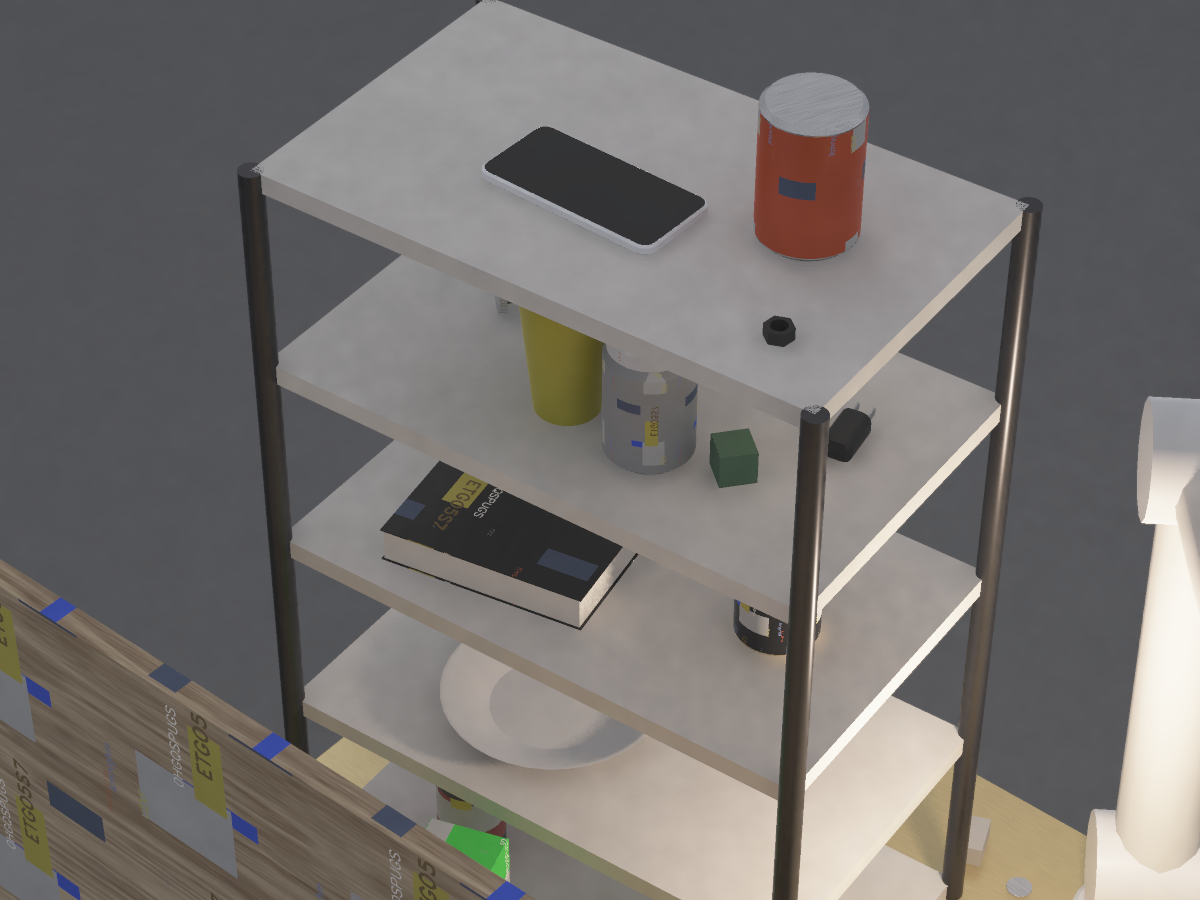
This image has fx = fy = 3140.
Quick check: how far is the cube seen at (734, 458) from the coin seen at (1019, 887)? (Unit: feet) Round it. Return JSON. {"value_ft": 2}
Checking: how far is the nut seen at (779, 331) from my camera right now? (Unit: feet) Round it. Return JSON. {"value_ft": 7}
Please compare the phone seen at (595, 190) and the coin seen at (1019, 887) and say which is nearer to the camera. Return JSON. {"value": "phone"}
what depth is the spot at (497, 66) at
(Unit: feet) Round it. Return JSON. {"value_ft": 8}
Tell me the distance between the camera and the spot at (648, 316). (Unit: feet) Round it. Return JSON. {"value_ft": 7}
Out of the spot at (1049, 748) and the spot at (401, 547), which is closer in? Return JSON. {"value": "spot at (401, 547)"}
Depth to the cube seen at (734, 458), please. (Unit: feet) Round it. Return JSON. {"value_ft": 7}
